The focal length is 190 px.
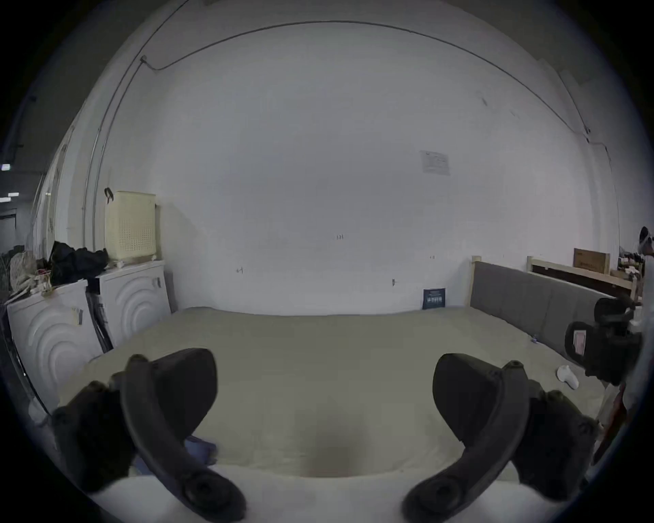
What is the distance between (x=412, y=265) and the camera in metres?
1.14

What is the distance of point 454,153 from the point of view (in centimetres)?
102.3

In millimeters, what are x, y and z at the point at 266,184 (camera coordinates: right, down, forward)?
(-375, -484, 1093)

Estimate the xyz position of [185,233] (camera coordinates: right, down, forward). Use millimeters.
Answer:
(-1028, -207, 1144)

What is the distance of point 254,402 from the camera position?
17.06 inches

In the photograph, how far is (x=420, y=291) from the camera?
1.16 metres

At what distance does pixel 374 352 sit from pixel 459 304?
88.9 centimetres

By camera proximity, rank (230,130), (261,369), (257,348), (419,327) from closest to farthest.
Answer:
(261,369), (257,348), (419,327), (230,130)

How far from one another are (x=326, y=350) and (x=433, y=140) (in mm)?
1426

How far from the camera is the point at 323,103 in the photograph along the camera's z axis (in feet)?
3.30

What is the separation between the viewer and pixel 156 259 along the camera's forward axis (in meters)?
1.11

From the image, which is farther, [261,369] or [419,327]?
[419,327]

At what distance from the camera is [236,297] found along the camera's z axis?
1187mm

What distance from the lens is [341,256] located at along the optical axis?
114.4cm

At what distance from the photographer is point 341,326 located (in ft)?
3.21

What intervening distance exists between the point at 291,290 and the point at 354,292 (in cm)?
38.8

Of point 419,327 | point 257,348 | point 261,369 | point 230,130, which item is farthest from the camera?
point 230,130

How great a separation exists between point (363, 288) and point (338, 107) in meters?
1.20

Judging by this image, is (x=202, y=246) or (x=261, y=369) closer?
(x=261, y=369)

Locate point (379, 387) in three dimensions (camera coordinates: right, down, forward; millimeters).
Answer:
(164, 391, 507)

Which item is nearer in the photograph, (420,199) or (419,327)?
(419,327)

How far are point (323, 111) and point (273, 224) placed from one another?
0.83 meters

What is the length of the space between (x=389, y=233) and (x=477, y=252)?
713 millimetres
